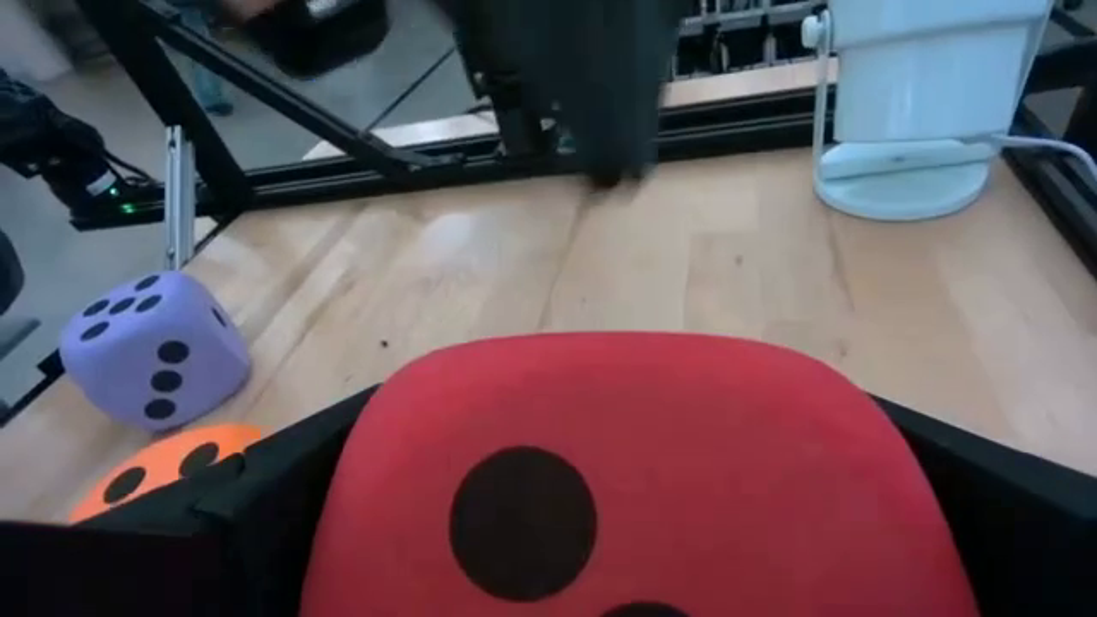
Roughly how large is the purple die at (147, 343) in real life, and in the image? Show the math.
Physical size ≈ 10.3 cm
Edge pixels: (112, 290), (196, 417)
Size in pixels = √((196 - 112)² + (417 - 290)²) = 152 px
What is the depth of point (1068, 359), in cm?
25.5
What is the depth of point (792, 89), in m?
0.485
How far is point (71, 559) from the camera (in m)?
0.042
